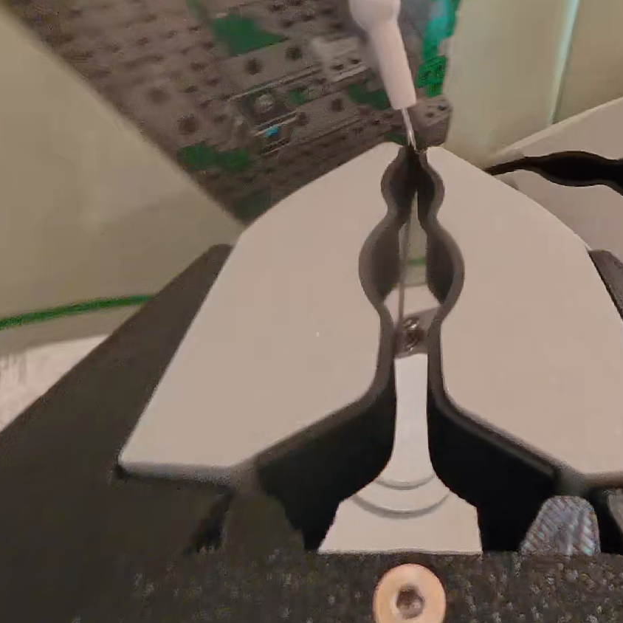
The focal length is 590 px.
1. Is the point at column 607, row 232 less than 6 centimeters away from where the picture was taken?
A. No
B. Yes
A.
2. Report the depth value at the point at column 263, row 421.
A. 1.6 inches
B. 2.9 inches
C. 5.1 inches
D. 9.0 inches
B.
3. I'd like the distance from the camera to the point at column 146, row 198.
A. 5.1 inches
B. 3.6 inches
A.
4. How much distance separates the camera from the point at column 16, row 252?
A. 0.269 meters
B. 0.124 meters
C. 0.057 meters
B.
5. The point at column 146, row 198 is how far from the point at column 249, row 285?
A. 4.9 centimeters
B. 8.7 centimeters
A.
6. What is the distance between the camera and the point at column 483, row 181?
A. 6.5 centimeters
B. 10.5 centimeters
B.
